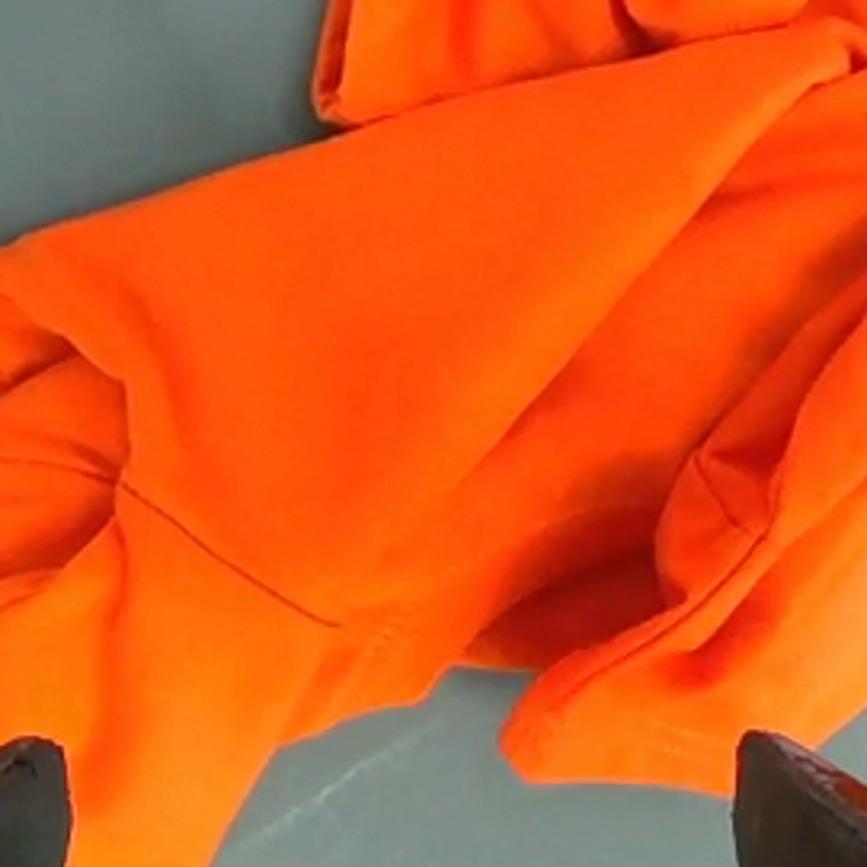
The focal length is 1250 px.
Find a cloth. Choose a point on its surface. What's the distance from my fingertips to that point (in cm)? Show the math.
Where the fingertips would meet: pixel (395, 768), depth ≈ 14.9 cm
Cloth: pixel (788, 203), depth ≈ 25.2 cm
Forward = object depth - fingertip depth = 25.2 - 14.9 = 10.3 cm
Right of the fingertips ≈ 8.0 cm
Down from the fingertips ≈ -10.1 cm
Distance = √(forward² + right² + down²) = √(10.3² + 8.0² + (-10.1)²) = 16.5 cm
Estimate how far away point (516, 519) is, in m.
0.267
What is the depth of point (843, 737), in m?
0.348
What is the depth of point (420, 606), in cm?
26.9
